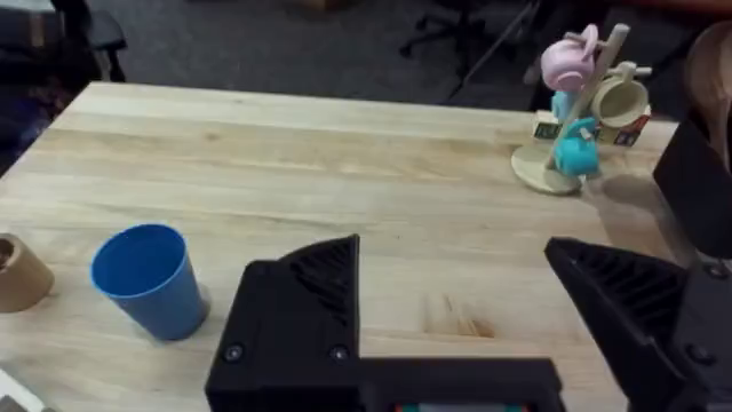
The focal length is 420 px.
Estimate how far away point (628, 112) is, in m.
0.515
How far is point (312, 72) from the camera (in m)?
2.171
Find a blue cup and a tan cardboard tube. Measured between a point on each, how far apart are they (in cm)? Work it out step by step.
Blue cup: pixel (145, 280), depth: about 40.8 cm
Tan cardboard tube: pixel (17, 272), depth: about 40.2 cm
Offset across the image: about 12.1 cm
Depth offset = 40.8 - 40.2 = 0.6 cm
Straight-line distance = sqrt(offset across the image^2 + depth offset^2) = sqrt(12.1^2 + 0.6^2) = 12.1 cm
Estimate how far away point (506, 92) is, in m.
2.050
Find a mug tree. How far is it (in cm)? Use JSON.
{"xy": [578, 115], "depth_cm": 51.0}
